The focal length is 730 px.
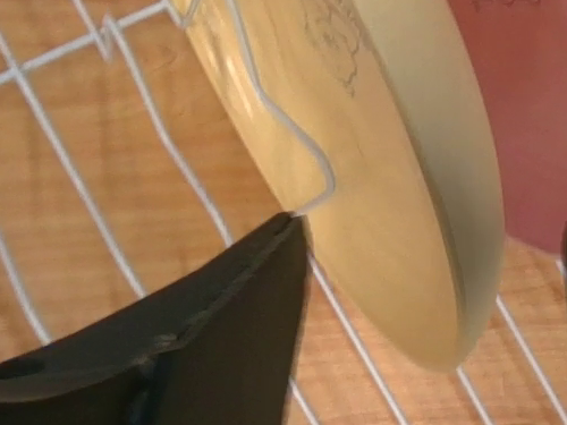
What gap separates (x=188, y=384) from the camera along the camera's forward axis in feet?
0.291

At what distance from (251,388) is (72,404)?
0.173ft

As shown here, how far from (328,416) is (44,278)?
128 millimetres

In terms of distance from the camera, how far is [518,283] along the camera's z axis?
324 mm

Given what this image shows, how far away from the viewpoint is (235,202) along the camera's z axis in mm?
321

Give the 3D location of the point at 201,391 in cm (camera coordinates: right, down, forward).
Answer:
(-0.9, 2.1, 9.3)

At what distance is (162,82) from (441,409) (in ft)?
0.609

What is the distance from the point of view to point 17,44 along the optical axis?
31.7cm

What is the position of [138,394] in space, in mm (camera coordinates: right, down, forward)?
(-13, 17, 76)

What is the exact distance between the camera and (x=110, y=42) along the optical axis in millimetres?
318

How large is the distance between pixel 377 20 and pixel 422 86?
0.014m

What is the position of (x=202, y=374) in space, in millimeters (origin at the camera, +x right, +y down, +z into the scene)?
(-9, 19, 93)

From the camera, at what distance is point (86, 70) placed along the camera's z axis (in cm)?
31.9

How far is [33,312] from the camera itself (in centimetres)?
31.7

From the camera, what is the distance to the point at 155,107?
31.9 centimetres

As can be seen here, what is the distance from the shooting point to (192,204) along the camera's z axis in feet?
1.050
